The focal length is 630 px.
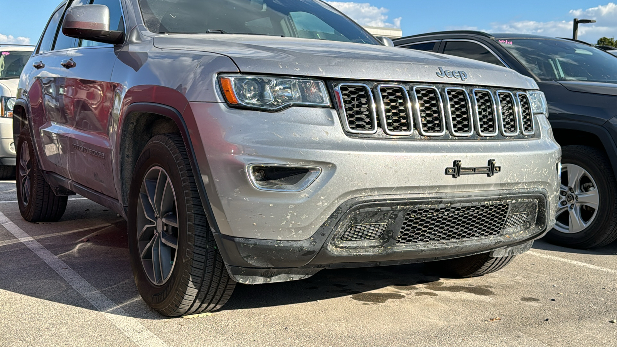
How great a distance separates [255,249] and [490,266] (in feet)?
6.07

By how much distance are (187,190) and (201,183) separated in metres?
0.13

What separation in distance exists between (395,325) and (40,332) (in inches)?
65.6

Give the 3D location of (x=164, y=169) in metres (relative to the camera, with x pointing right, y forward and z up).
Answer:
(-0.69, 3.03, 0.02)

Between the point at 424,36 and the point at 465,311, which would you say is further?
the point at 424,36

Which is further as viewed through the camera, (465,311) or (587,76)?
(587,76)

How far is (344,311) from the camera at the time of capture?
3.28 meters

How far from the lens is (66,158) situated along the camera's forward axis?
4469 mm

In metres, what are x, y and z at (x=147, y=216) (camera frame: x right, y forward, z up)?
(-0.83, 3.27, -0.22)

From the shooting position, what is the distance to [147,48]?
339cm

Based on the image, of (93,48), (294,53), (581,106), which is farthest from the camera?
(581,106)

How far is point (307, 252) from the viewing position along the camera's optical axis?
2.74 meters

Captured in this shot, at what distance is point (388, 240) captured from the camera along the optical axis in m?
2.90

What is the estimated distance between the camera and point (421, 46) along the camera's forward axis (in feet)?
21.4

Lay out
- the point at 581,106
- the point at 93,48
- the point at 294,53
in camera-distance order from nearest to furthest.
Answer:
the point at 294,53 → the point at 93,48 → the point at 581,106

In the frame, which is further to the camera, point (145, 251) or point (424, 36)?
point (424, 36)

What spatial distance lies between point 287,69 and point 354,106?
337mm

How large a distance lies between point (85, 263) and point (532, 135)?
2887 millimetres

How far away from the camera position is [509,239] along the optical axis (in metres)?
3.27

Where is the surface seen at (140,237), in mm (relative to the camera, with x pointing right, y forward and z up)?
(-888, 3340, -337)

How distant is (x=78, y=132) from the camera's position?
4117 mm

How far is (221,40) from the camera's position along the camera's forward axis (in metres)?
3.28

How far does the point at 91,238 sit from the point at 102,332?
7.30ft
